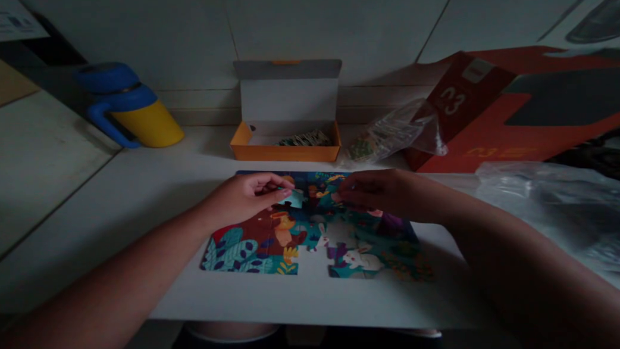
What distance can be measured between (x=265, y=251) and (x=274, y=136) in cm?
33.6

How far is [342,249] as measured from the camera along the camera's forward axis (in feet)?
0.912

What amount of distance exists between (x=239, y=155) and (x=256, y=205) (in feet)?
0.662

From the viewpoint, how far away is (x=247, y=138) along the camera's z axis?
447 mm

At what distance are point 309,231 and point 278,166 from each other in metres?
0.180

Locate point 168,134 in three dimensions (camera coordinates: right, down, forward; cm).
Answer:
(-34.4, -12.9, 40.5)

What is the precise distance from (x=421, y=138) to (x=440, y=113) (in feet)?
0.192

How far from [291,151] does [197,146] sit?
9.80 inches

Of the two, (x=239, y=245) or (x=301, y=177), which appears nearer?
(x=239, y=245)

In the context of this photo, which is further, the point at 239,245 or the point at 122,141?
the point at 122,141

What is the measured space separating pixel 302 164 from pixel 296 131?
12.8 centimetres

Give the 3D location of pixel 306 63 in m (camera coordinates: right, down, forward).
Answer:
(-0.010, -0.290, 0.359)

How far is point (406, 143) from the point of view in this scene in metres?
0.319

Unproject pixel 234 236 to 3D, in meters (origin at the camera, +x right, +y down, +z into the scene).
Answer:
(-0.120, 0.127, 0.277)

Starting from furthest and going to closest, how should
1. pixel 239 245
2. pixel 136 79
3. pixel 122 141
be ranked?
1. pixel 122 141
2. pixel 136 79
3. pixel 239 245

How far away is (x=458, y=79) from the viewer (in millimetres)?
290

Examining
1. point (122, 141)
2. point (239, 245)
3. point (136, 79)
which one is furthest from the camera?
point (122, 141)

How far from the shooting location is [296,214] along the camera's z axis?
1.017ft

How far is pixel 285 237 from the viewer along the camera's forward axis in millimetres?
281

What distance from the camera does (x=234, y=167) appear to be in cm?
38.2

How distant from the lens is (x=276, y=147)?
382mm

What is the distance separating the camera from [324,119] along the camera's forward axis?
0.440m

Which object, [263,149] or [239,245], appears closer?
[239,245]
